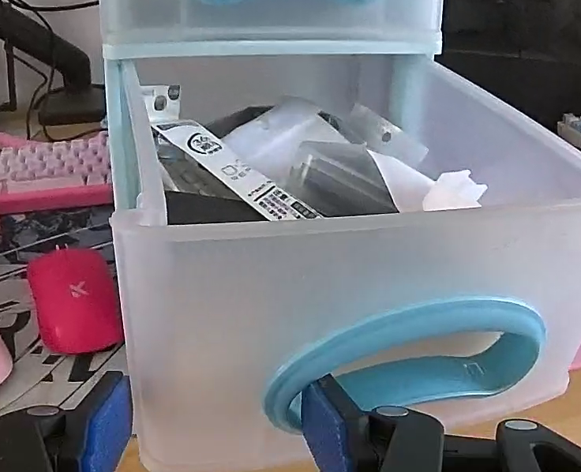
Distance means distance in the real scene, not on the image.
### dist pixel [487, 57] to pixel [480, 320]?
Roughly 24.9 in

### Need to know if pixel [491, 283] is further from the camera than pixel [93, 204]. Answer yes or no.
No

### Which lies at a shorter distance from the camera: pixel [487, 57] or pixel [506, 361]?
Pixel [506, 361]

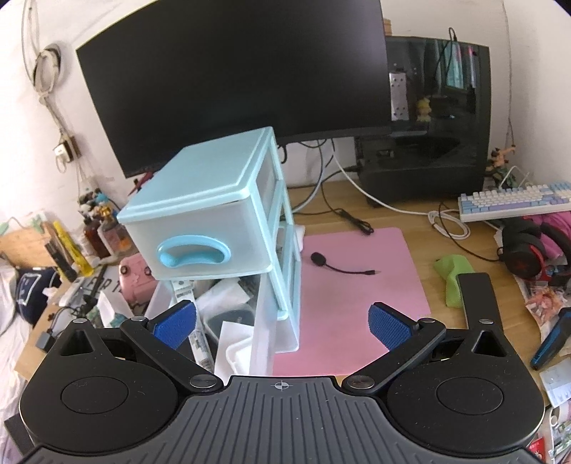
### dist pixel [202, 75] to pixel [445, 191]?
Roughly 24.2 in

### Need to know if pixel [345, 32] is further from the camera than pixel [445, 191]. Answer yes or no.
No

### Which lies at a shorter distance from the camera: pixel [282, 12] or pixel [202, 75]?
Pixel [282, 12]

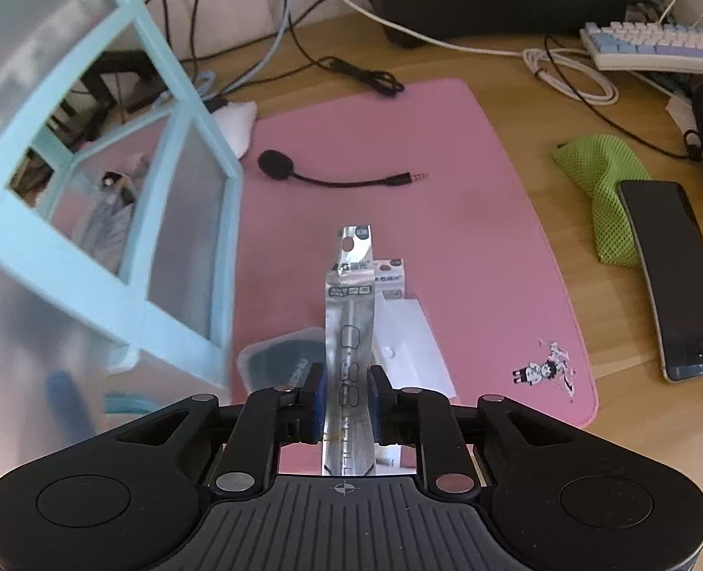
### dist pixel [178, 80] to pixel [441, 404]?
Roughly 10.6 in

### Need to know if pixel [178, 80] is further from the camera than pixel [181, 350]. Answer yes or no.
Yes

### Which lies at a shorter distance from the camera: pixel [303, 532] or pixel [129, 299]?
Pixel [303, 532]

